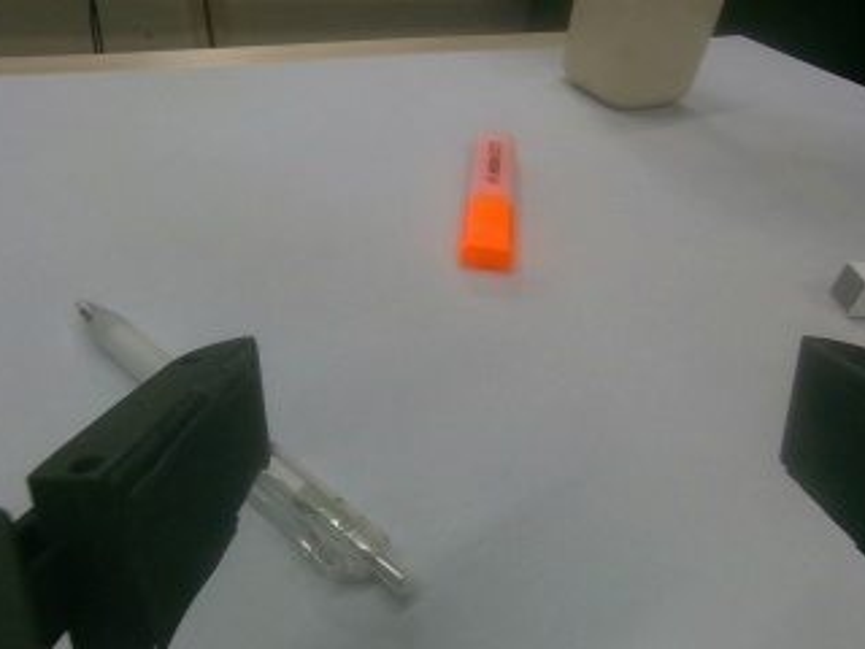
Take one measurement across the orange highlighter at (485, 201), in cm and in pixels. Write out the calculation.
Physical span ≈ 2.2 cm
Edge pixels: (468, 201), (514, 201)
Span in the image = 514 - 468 = 46 px
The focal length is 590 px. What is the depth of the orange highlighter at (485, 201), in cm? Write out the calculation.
Depth = focal length * physical span / span in the image = 590 * 2.2 / 46 = 28.2 cm
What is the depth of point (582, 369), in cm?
21.8
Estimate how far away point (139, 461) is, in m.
0.061
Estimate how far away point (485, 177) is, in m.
0.290
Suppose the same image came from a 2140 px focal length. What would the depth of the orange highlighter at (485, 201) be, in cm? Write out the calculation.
Depth = focal length * physical span / span in the image = 2140 * 2.2 / 46 = 102.3 cm
